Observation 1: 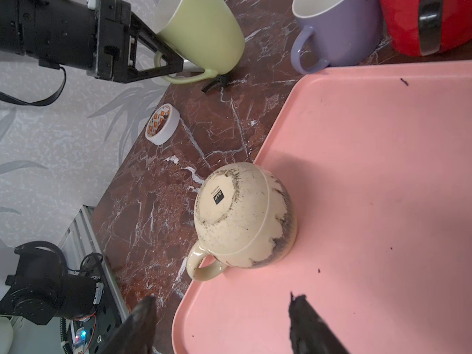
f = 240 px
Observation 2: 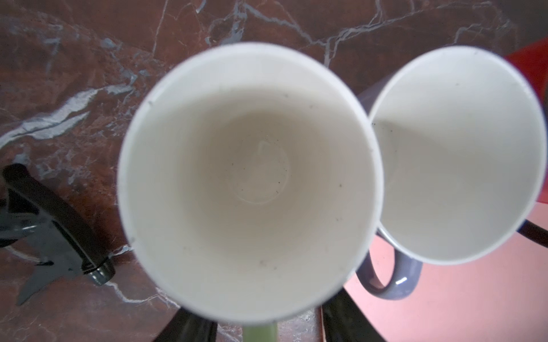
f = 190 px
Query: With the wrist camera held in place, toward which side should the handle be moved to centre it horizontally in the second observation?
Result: left
